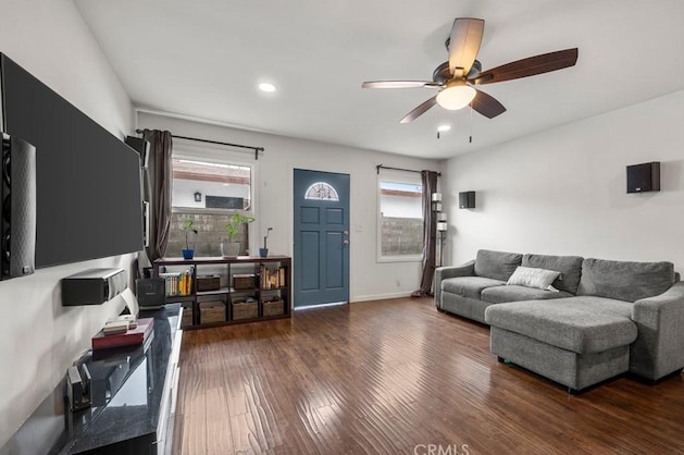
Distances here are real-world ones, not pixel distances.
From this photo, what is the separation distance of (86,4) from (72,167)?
1298 mm

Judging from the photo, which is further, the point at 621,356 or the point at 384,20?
the point at 621,356

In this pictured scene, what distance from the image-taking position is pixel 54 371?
1.30 m

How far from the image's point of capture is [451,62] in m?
1.85

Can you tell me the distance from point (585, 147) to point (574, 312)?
7.59 ft

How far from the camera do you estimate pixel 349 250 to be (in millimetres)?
4765

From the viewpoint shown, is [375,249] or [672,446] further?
[375,249]

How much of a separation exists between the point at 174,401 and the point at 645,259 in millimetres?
4422

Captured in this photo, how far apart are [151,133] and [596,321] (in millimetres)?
4619

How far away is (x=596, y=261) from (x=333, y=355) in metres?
3.04

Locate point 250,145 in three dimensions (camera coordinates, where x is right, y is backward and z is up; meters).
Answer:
(-1.27, -4.03, 1.15)

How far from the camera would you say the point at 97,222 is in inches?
57.0

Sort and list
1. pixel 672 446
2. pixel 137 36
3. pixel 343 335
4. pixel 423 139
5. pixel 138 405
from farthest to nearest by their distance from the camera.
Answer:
pixel 423 139
pixel 343 335
pixel 137 36
pixel 672 446
pixel 138 405

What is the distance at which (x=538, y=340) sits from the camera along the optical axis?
225 centimetres

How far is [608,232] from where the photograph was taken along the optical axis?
3318 millimetres

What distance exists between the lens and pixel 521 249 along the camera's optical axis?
4.21 metres

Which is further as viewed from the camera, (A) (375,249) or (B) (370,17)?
(A) (375,249)

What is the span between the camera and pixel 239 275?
3716mm

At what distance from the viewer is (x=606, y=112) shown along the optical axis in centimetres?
331

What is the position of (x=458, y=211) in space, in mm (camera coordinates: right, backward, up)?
(2116, -5250, 287)

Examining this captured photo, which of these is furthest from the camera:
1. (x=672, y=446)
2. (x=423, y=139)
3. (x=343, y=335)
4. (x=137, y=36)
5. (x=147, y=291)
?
(x=423, y=139)

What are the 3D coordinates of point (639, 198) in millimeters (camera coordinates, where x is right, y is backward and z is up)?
(3164, -3078, 306)

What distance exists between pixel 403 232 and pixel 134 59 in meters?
4.37
